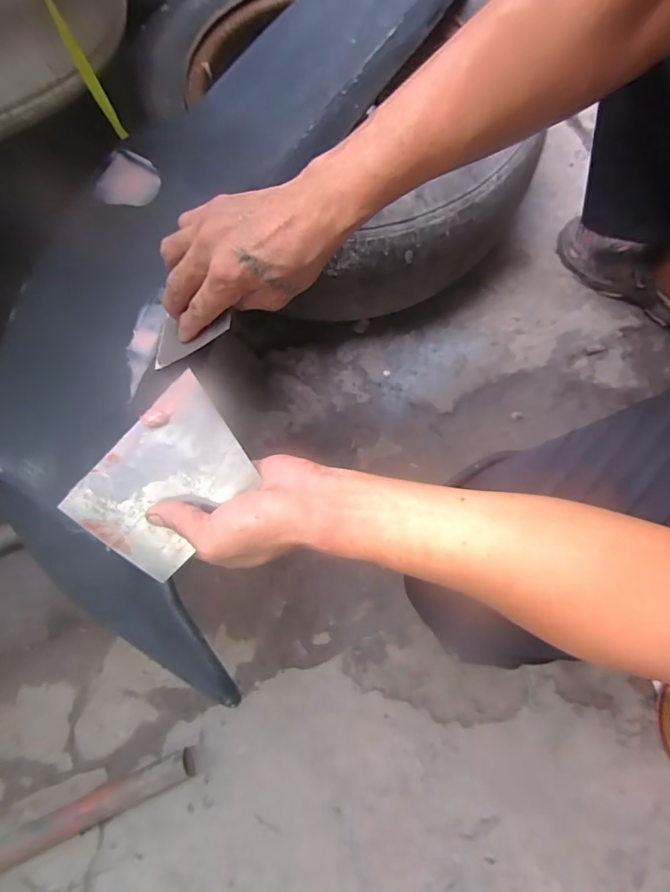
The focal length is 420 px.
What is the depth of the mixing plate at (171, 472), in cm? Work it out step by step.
Opposite edges: (217, 410), (96, 538)
True size ~ 13.4 cm
Size in the image = sqrt((217 - 96)**2 + (538 - 410)**2) = 176 px
Depth = focal length * true size / size in the image = 420 * 13.4 / 176 = 32.0 cm
